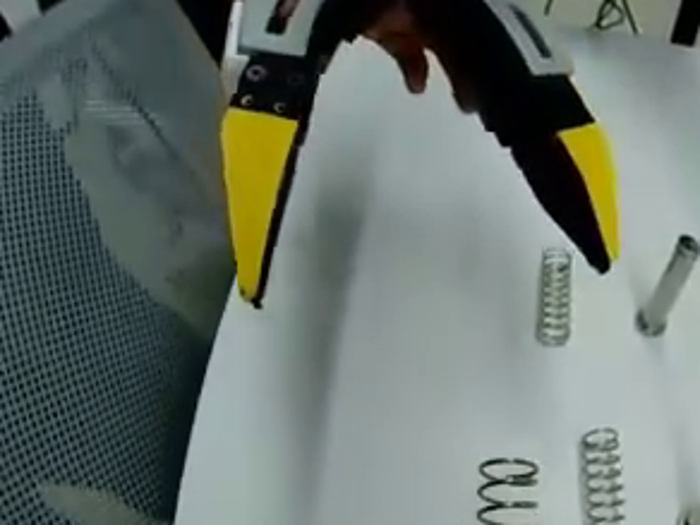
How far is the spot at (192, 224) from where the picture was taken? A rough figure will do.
28 cm.
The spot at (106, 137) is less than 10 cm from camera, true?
No.
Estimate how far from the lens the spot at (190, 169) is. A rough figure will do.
29 cm.
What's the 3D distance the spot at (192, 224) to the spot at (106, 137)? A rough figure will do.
7 cm.
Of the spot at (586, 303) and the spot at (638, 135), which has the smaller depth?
The spot at (586, 303).
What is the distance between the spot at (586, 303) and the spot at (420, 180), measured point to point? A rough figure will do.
13 cm.
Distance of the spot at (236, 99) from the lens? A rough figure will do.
13 cm.
